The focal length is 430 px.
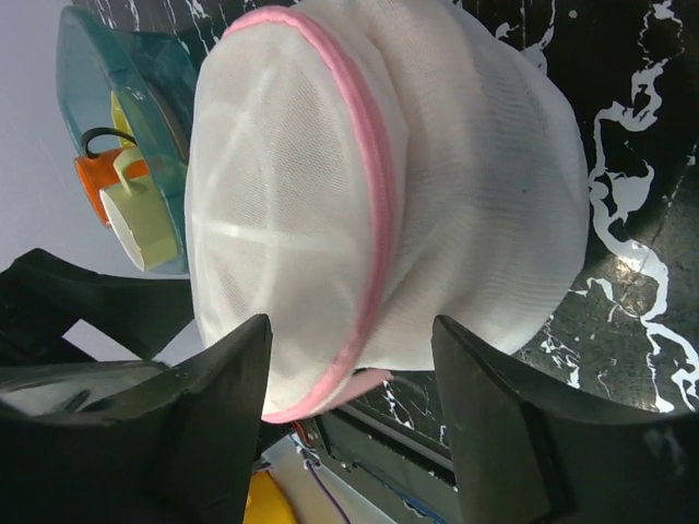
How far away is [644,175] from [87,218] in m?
0.784

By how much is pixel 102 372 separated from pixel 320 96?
0.150 meters

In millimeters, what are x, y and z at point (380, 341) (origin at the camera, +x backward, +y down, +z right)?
(-143, 25, 9)

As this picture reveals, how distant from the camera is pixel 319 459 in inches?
23.70

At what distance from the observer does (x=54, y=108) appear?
668 mm

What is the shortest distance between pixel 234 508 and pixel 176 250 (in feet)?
1.103

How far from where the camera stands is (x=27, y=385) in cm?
17.3

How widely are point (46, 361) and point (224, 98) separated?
198mm

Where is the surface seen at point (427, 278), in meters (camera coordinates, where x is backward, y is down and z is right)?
(-0.135, 0.004, 0.023)

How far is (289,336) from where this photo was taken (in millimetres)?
145

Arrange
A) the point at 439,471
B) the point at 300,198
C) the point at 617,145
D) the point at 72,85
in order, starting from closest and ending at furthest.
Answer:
the point at 300,198 < the point at 617,145 < the point at 439,471 < the point at 72,85

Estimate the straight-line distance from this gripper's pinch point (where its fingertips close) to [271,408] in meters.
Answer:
0.046

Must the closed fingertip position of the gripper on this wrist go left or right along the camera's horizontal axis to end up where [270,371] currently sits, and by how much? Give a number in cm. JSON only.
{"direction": "left", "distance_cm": 2.9}

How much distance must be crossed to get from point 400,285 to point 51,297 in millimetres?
240

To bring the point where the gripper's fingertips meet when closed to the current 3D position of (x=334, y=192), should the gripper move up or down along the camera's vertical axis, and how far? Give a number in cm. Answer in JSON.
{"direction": "up", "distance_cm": 4.0}

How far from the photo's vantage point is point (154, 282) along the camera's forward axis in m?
0.260

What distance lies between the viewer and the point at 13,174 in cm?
64.8

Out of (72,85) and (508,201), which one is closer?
(508,201)

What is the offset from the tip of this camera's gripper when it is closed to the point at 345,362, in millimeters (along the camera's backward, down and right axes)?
(16, 11, -1)

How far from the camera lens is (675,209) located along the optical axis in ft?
0.502

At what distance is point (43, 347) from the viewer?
0.245m

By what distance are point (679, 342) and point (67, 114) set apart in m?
0.704

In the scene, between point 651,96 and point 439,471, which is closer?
point 651,96

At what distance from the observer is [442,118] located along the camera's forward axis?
0.126 m

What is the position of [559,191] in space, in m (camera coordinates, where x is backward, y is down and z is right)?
(-0.151, -0.027, 0.073)

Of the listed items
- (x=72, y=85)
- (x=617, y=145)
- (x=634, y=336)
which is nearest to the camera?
(x=617, y=145)

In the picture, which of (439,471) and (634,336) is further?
(439,471)
